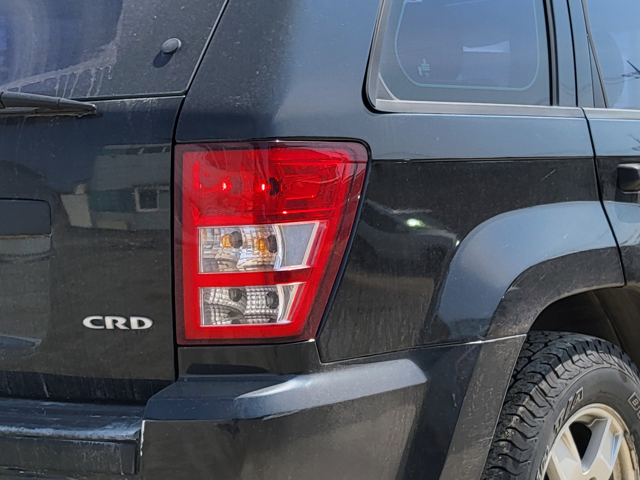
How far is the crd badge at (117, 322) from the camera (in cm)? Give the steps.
Opposite edges: (82, 322), (153, 323)
Real size: about 11.1 cm
Apparent size = sqrt((153 - 82)^2 + (323 - 322)^2) = 71 px
Focal length: about 1200 px
Depth = focal length * real size / apparent size = 1200 * 11.1 / 71 = 187.6 cm
